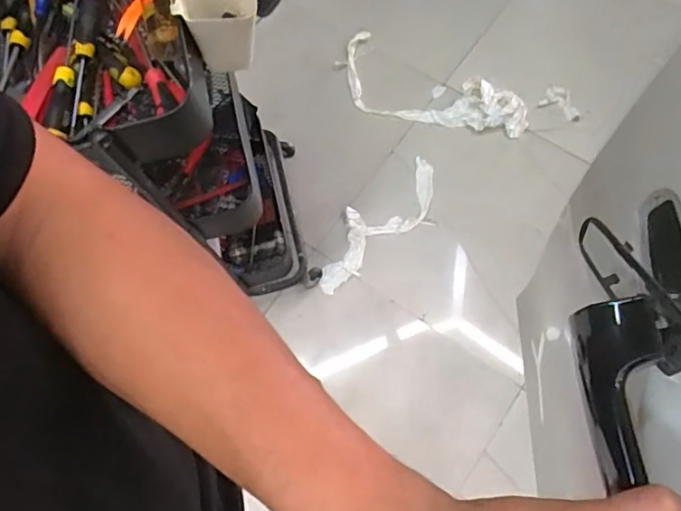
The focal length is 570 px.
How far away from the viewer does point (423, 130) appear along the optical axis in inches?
62.26

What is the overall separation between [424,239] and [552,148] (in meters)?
0.43

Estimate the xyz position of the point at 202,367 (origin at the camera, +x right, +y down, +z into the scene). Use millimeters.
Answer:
(-60, 48, 256)

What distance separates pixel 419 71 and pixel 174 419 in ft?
5.15

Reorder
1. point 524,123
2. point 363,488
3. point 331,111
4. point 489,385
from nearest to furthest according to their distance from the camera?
1. point 363,488
2. point 489,385
3. point 524,123
4. point 331,111

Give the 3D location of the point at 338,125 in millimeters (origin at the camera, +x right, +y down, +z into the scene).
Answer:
(-3, -379, 1640)

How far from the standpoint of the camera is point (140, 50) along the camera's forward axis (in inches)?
33.48

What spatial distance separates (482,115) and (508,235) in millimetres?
342

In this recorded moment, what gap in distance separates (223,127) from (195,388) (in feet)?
3.73

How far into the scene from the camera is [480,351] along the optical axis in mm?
1380

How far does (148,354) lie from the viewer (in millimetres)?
260

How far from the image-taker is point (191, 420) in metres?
0.26

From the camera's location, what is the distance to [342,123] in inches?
64.51

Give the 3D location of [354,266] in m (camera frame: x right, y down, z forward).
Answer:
(0.037, 0.026, 1.456)

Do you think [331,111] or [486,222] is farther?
[331,111]

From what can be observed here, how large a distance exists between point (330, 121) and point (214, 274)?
1414mm

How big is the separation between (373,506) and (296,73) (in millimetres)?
1632

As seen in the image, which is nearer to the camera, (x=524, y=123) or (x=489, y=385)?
(x=489, y=385)

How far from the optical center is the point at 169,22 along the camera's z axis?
0.86 meters

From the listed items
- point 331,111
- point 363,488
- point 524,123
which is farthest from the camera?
point 331,111

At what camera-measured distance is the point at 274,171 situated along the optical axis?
1.47 m

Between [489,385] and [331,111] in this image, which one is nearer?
[489,385]

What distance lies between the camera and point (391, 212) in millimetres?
1494
